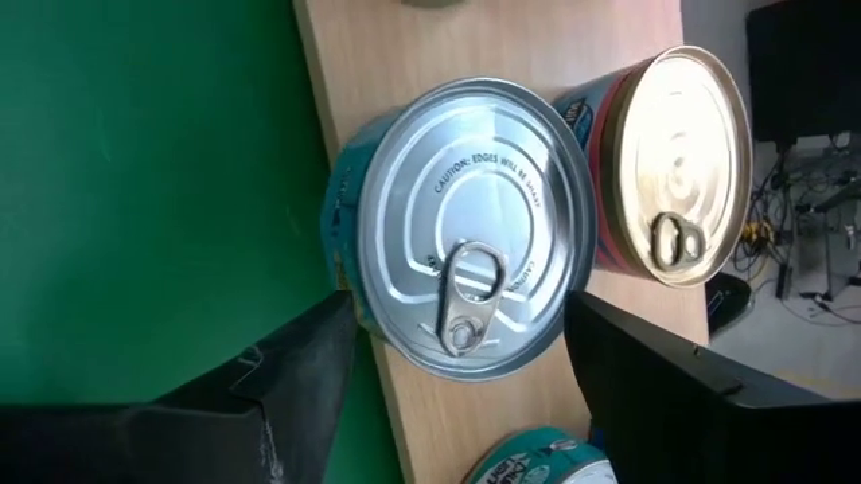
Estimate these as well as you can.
How far must the arm move sideways so the gripper is aligned with the can at (655, 116) in m? Number only. Count right as positive. +0.07
How far forward, along the gripper's axis, is the can at (655, 116) from the tips of the jaws in m? Number only. 0.06
Is moving up or moving down in the wrist cam view what aims the gripper at the can at (655, 116)? up
